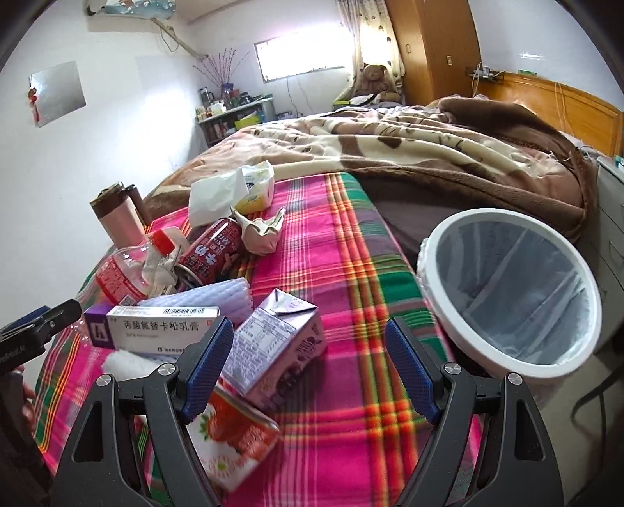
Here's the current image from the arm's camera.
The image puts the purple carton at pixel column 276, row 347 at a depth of 13 centimeters.
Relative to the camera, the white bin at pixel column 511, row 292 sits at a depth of 27 centimeters.
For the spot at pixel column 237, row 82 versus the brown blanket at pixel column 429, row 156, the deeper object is the spot at pixel column 237, row 82.
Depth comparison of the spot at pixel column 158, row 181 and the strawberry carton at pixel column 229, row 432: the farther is the spot at pixel column 158, row 181.
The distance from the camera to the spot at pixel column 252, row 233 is 25 centimeters.
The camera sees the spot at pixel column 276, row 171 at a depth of 62 centimeters.
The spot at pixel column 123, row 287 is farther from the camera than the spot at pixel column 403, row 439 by 7 centimeters.
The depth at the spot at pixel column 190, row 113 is 188 centimeters.
